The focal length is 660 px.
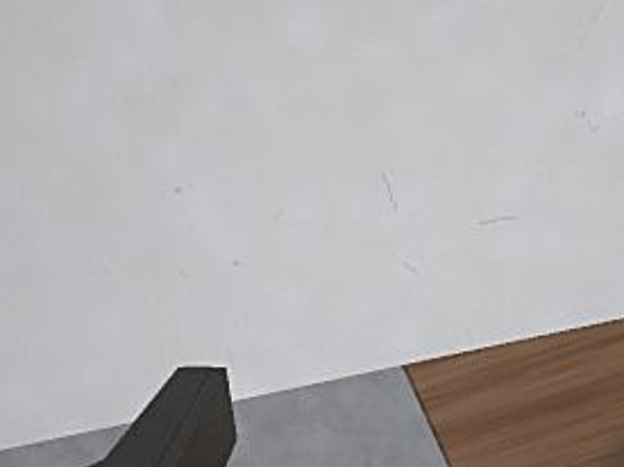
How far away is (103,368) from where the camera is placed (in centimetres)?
23.1

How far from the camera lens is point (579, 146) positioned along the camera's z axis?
0.180 metres

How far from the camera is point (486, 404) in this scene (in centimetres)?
21.6

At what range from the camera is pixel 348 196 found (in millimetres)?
197

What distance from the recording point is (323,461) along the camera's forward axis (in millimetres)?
1146

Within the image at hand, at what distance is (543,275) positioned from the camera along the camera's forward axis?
0.195m

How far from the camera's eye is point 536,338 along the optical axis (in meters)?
0.205

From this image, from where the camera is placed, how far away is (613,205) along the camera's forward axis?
184 mm
